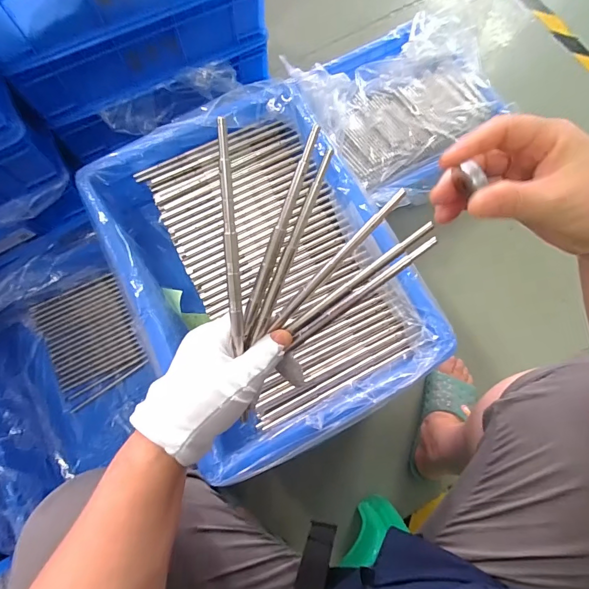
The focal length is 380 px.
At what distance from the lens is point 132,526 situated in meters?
0.23

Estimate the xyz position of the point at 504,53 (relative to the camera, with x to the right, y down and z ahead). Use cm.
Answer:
(51.7, -59.5, 93.8)

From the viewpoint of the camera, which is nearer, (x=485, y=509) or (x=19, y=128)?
(x=485, y=509)

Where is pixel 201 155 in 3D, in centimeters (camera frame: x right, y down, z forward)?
(-12.3, -18.4, 50.3)

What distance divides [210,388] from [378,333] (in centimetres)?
25.7

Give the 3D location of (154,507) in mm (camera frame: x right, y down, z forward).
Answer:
(-89, 136, 243)

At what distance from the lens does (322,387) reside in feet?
1.43

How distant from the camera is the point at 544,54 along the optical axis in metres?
0.93

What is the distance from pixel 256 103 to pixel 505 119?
0.35m

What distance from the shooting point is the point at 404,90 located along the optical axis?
2.421ft

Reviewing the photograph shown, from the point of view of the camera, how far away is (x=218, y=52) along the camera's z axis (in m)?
0.64

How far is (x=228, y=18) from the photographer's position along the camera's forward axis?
1.954ft

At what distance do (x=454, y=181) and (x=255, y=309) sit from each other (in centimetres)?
15.9

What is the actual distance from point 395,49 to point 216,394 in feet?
2.73

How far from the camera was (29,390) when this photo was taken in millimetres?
665

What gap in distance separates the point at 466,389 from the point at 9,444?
74.8 centimetres

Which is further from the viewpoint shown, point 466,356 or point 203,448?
point 466,356

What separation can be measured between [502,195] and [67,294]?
751mm

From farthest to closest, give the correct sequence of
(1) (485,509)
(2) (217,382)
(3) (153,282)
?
(3) (153,282)
(1) (485,509)
(2) (217,382)

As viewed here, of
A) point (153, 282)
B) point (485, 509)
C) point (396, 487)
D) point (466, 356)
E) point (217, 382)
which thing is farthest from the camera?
point (466, 356)

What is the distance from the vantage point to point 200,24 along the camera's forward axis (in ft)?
1.91

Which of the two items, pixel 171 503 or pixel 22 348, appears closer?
pixel 171 503

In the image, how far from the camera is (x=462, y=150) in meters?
0.23
